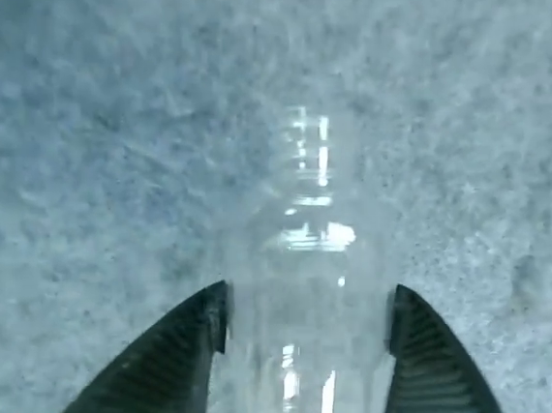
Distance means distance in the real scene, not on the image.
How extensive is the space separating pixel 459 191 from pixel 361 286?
4.7cm

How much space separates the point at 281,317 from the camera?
0.147 m

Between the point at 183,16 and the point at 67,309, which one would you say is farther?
the point at 67,309

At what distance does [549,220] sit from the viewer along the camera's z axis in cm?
15.5

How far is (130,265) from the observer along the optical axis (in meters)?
0.150

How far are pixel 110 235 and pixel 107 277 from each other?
15 mm

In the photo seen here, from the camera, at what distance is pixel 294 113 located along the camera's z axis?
0.140 meters

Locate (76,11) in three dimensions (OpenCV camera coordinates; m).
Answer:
(-0.058, -0.057, 0.130)

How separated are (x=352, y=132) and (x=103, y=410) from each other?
0.105 meters

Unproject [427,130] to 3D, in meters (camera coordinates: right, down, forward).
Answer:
(0.050, -0.025, 0.144)

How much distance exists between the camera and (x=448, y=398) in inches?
3.29

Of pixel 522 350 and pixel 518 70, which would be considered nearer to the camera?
pixel 518 70

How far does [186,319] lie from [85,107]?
0.075m

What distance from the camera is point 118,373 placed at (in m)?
0.087

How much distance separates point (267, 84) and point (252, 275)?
0.061 metres

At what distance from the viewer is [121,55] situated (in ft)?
0.437

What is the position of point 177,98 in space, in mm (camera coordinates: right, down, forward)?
(-31, -34, 137)

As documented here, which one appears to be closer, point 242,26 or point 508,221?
point 242,26

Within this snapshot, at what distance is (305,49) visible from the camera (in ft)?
0.446

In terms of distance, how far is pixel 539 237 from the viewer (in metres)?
0.156

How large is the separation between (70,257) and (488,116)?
0.147 metres
